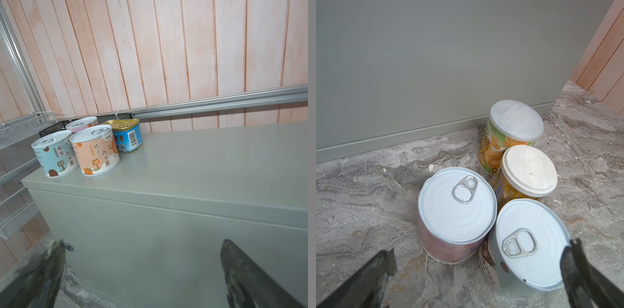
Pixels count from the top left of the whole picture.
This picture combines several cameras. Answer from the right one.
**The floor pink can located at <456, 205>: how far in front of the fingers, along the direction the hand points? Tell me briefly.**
Around 6.6 centimetres to go.

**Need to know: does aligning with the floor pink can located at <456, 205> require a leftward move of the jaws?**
Yes

